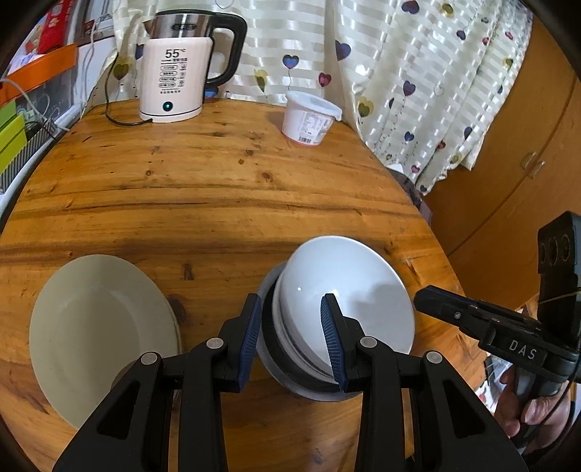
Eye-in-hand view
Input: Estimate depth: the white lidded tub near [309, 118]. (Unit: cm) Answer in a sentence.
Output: The camera's distance to the white lidded tub near [309, 118] comes out to 37 cm.
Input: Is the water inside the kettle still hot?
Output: I can't tell from a photo.
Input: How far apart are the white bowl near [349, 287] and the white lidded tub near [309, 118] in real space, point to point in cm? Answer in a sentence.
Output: Between the white bowl near [349, 287] and the white lidded tub near [309, 118], the distance is 33 cm.
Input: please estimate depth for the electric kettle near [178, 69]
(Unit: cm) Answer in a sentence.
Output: The electric kettle near [178, 69] has a depth from the camera of 27 cm.
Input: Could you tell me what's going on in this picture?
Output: A black gripper is reaching over a wooden surface with some dishes and a kettle on it, beside a curtain with a heart pattern.
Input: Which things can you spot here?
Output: I can see a kettle, a small white tub, a pale oval dish, a white bowl-like object resting on a grey one, a patterned curtain and a black gripper on a wooden surface.
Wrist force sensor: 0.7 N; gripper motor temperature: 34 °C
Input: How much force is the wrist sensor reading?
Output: 0.7 N.
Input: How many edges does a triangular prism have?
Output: A triangular prism has nine edges.
